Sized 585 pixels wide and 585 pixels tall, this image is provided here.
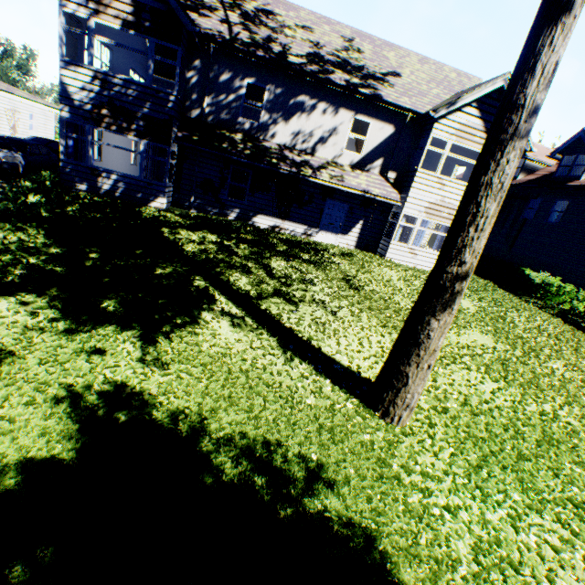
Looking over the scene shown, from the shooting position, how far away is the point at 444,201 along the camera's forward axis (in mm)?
14398

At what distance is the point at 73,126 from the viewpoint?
461 inches

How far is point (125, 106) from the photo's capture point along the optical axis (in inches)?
454

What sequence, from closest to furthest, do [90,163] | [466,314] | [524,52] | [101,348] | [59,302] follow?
[524,52]
[101,348]
[59,302]
[466,314]
[90,163]

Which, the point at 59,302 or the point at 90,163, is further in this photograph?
the point at 90,163

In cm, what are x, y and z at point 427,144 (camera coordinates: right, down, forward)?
(615, -673, 1334)

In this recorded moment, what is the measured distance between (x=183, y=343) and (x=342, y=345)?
361cm

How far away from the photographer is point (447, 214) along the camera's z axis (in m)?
14.7

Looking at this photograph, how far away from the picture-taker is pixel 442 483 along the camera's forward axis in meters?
4.33

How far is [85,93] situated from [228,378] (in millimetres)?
12956

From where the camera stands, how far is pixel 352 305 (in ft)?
29.4

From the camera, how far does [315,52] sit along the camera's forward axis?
13711mm

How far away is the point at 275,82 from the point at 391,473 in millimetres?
14711

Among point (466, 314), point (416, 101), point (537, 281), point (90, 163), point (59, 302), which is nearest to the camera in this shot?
point (59, 302)

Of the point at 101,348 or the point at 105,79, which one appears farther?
the point at 105,79

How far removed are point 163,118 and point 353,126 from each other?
79.0 feet

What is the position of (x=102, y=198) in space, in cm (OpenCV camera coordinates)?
(-755, -373, 1164)

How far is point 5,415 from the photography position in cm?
361

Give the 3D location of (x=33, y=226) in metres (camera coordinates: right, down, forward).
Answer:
(-6.68, -1.71, 7.54)

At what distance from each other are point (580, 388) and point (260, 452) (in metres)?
9.63

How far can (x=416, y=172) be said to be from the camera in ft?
45.2

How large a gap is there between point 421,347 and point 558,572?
3.17m

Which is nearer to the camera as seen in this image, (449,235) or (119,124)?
(449,235)
